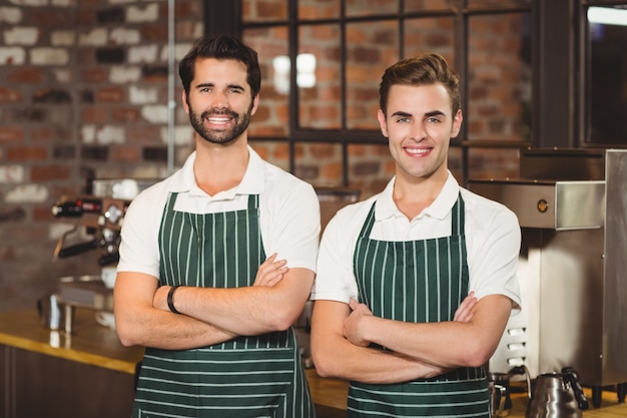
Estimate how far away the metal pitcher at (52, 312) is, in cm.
405.1
